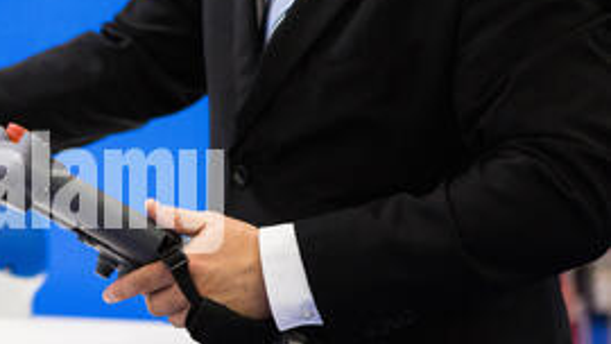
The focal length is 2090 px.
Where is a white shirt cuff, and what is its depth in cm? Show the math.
Pixel: (286, 279)
Edge pixels: (272, 227), (299, 327)
Span in pixels = √((299 − 272)² + (327 − 227)²) = 104 px
Physical span ≈ 10.0 cm
Distance from the camera = focal length × physical span ÷ span in pixels = 2090 × 10.0 ÷ 104 = 201.0 cm
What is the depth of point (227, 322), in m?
2.037
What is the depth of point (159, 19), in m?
2.424
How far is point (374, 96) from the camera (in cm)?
203.5
